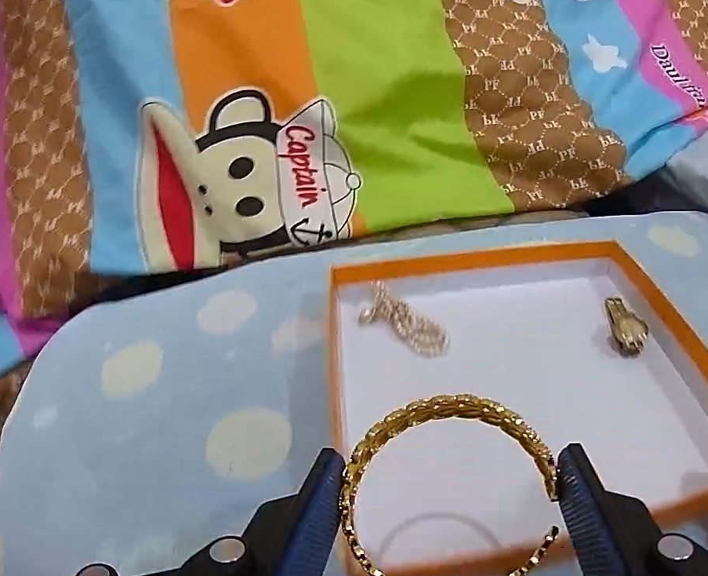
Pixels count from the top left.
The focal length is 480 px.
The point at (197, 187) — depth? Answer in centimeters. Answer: 40.9 cm or so.
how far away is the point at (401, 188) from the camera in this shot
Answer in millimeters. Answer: It's 465 mm away.
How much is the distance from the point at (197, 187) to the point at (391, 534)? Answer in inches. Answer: roughly 13.0 in
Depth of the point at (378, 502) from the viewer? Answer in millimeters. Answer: 210 mm, roughly.
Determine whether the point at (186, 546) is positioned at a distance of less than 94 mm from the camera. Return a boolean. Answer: false
